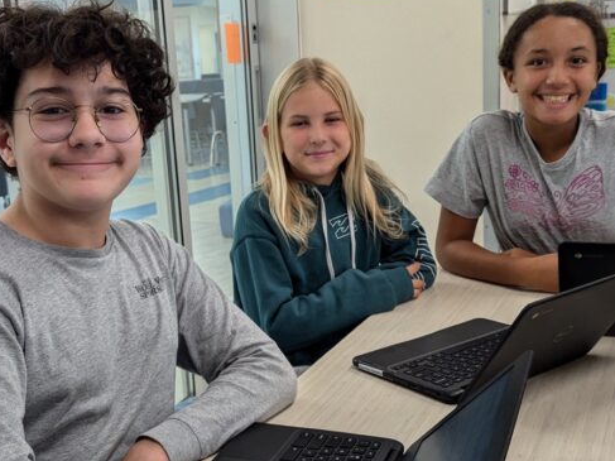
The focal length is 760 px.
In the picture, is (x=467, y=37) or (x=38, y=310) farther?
(x=467, y=37)

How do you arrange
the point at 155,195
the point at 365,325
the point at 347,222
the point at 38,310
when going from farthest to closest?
the point at 155,195, the point at 347,222, the point at 365,325, the point at 38,310

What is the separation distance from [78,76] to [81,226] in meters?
0.20

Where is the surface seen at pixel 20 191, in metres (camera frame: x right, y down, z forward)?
(-0.39, -0.05, 1.03)

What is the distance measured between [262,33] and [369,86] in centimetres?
51

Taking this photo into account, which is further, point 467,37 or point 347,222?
point 467,37

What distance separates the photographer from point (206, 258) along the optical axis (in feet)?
11.1

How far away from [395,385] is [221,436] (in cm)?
31

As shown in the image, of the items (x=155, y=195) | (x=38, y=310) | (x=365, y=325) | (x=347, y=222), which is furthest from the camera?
(x=155, y=195)

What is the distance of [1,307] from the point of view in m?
0.88

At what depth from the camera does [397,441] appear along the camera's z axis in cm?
99

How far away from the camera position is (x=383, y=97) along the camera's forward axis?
293 centimetres

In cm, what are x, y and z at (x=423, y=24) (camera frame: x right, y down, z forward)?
(42, -75, 282)

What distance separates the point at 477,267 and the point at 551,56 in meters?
0.51

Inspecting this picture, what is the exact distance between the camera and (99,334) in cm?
100

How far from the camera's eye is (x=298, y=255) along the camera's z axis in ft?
5.52

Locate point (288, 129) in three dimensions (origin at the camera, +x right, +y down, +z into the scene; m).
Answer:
(-0.04, -0.23, 1.76)

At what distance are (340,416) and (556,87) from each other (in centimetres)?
101

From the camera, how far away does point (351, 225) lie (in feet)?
5.84

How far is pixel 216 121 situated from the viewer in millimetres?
3140

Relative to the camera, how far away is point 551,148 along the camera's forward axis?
183cm

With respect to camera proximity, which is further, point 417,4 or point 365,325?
point 417,4

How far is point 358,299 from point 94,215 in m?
0.67
